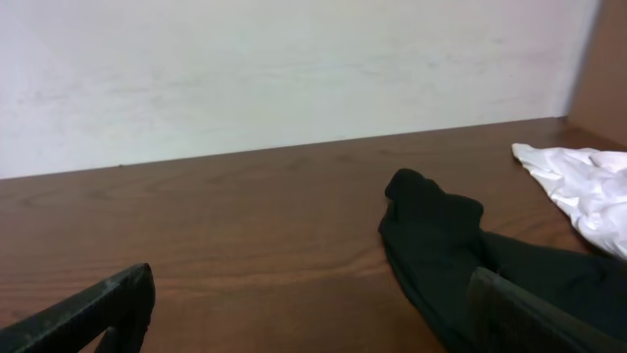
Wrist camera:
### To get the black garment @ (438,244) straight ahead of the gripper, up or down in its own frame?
In gripper coordinates, the vertical direction toward the black garment @ (438,244) is down.

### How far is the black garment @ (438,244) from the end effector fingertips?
The black garment @ (438,244) sits 9.8 inches from the gripper's fingertips.

